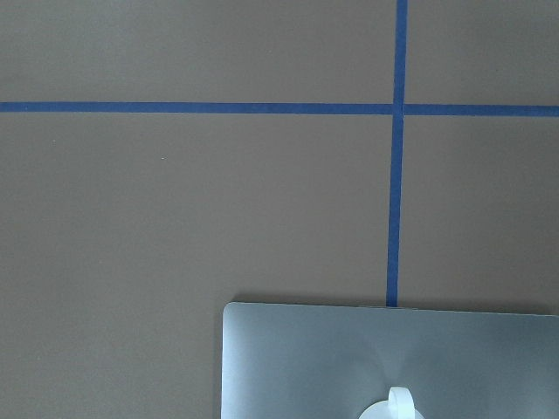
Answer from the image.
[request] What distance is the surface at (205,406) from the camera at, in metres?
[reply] 0.401 metres
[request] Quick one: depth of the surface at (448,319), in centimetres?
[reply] 37.1 centimetres
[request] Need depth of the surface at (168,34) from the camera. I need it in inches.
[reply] 15.6 inches
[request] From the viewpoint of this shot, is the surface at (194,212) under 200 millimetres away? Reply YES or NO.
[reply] NO
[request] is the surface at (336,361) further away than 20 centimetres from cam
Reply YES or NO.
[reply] YES
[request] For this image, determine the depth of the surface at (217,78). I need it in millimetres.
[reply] 392 millimetres
